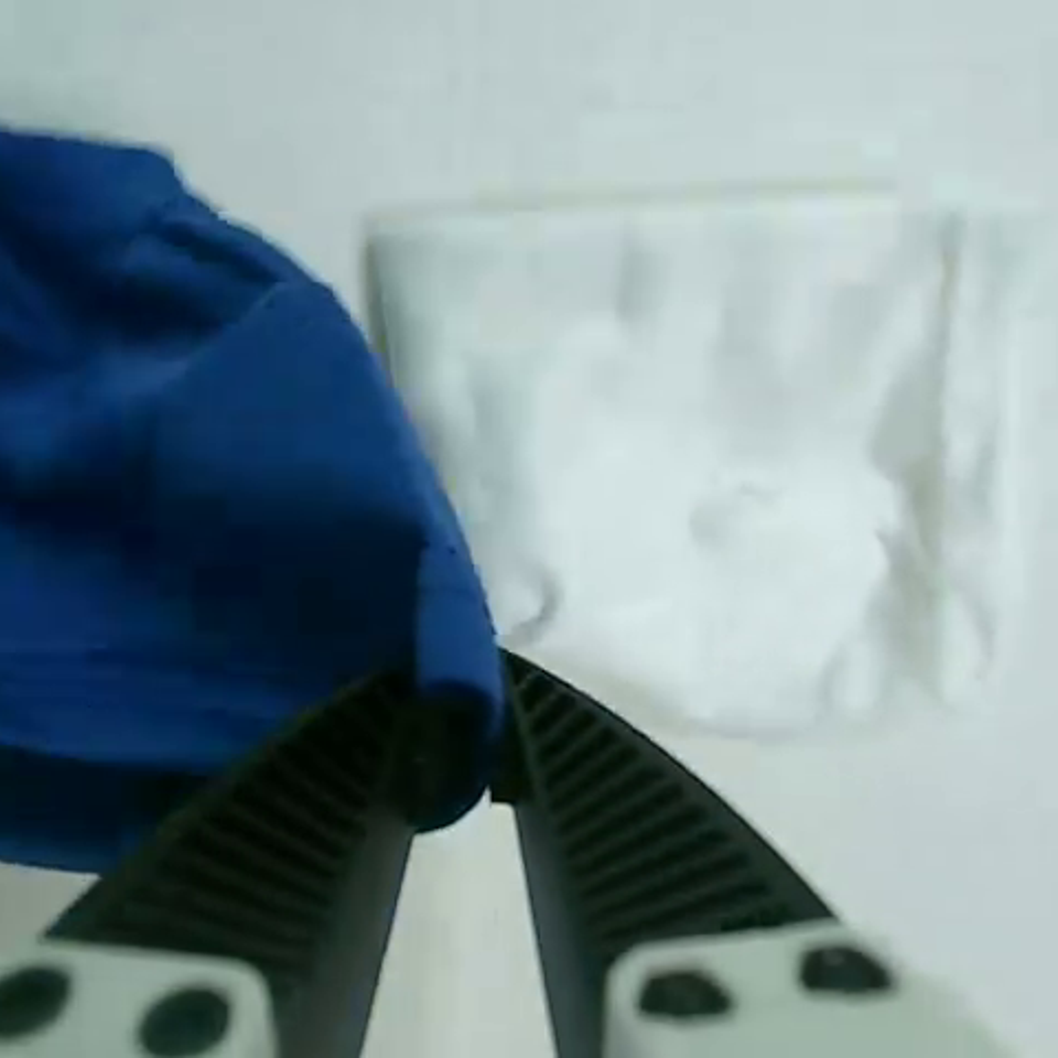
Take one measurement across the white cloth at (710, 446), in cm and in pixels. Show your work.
Physical size ~ 13.7 cm
Endpoints: (696, 200), (727, 731)
Size in the image = sqrt((727 - 696)**2 + (731 - 200)**2) = 532 px
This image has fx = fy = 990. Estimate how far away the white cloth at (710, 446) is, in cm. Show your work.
Depth = focal length * physical size / size in the image = 990 * 13.7 / 532 = 25.5 cm
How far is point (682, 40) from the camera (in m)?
0.268
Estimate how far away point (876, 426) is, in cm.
25.8
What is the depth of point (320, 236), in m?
0.258
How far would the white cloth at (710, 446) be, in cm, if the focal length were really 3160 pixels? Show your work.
Depth = focal length * physical size / size in the image = 3160 * 13.7 / 532 = 81.4 cm
